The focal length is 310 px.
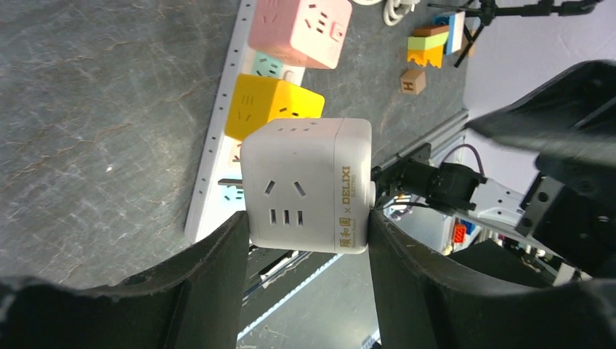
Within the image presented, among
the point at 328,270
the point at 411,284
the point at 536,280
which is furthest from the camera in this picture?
the point at 328,270

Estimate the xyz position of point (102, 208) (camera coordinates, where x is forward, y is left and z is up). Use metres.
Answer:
(0.265, 0.179, -0.028)

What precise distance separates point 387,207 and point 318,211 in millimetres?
509

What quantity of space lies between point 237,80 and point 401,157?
1.344ft

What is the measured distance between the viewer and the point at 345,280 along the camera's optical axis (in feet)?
1.96

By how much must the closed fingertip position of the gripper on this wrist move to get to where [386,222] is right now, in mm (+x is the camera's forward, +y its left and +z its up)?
(-28, -30, 1)

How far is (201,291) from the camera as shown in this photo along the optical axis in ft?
0.25

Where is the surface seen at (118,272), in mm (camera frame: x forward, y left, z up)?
(291, 182, -90)

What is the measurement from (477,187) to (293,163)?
473 mm

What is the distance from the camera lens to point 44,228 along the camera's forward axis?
0.790 ft

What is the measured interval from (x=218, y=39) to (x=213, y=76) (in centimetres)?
3.4

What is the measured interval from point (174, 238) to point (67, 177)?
0.11 metres

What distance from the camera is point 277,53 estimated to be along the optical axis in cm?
27.3

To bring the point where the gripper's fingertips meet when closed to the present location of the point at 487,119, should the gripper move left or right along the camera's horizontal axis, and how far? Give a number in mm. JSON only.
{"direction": "right", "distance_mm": 68}

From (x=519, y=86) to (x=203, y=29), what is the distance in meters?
0.70

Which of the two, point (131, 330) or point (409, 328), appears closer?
point (131, 330)

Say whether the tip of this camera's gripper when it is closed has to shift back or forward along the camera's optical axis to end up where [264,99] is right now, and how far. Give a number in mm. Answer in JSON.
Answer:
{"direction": "forward", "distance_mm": 105}

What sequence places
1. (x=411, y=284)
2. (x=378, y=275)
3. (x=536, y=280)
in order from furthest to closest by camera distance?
(x=536, y=280) → (x=378, y=275) → (x=411, y=284)

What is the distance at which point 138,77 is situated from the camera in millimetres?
255

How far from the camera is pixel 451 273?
75 millimetres

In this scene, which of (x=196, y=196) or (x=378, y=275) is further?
(x=196, y=196)

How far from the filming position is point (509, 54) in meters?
0.68

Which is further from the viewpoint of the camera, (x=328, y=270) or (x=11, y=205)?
(x=328, y=270)

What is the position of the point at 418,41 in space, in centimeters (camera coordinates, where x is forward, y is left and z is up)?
(50.2, -16.9, 21.5)

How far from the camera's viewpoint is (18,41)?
201 mm

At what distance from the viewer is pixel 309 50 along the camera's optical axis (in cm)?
25.5

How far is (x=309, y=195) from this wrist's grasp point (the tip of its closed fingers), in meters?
0.02
